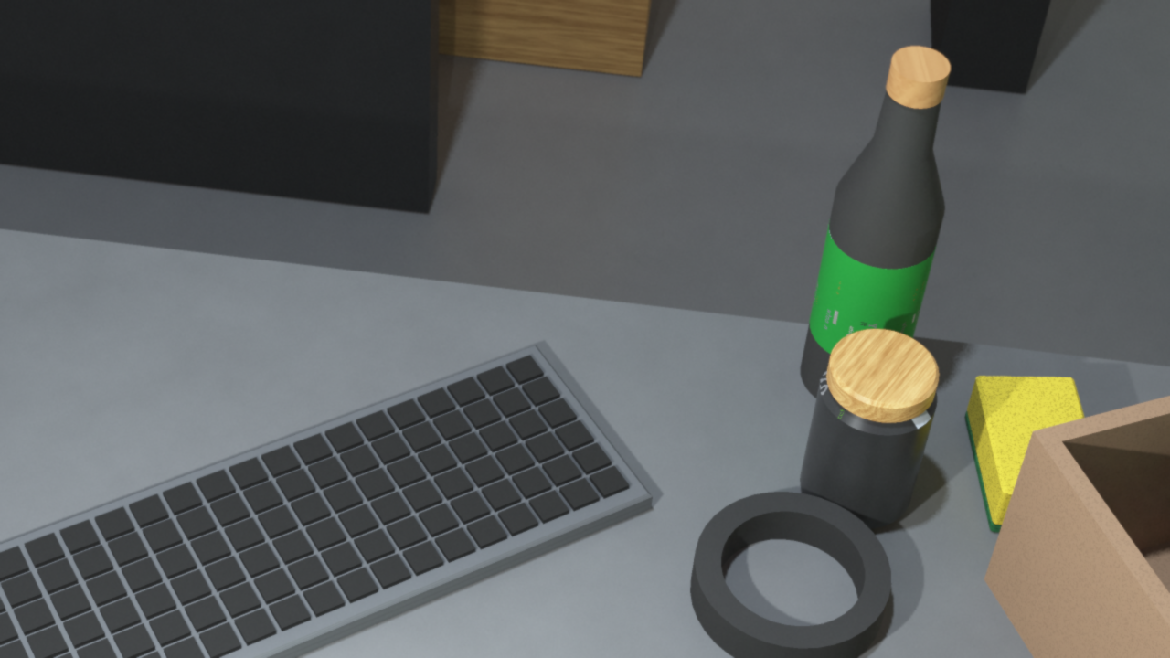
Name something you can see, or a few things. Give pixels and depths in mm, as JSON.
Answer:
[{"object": "bottle", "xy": [883, 218], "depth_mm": 1067}, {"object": "keyboard", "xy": [324, 526], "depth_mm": 1062}]

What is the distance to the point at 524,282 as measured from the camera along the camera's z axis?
83.31 inches

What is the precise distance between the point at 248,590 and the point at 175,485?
85 millimetres

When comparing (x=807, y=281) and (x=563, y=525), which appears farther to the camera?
(x=807, y=281)

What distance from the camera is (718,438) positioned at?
3.764ft

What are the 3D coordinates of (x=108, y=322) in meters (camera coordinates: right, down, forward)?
(-0.280, -0.004, 1.182)

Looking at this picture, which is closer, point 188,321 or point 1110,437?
point 1110,437

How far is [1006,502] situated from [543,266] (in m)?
1.09

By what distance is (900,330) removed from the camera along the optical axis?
112.6cm

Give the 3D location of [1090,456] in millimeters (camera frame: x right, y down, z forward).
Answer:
(256, 65, 1018)

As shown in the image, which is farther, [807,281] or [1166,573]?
[807,281]

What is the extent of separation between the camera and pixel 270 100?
2090 millimetres

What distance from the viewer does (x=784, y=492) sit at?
109.0cm

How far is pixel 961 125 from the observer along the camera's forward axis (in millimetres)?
2349

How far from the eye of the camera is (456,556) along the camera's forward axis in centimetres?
105.4

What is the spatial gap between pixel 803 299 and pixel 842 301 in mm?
1015

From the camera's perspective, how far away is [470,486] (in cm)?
108.8

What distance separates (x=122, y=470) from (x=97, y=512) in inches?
1.74
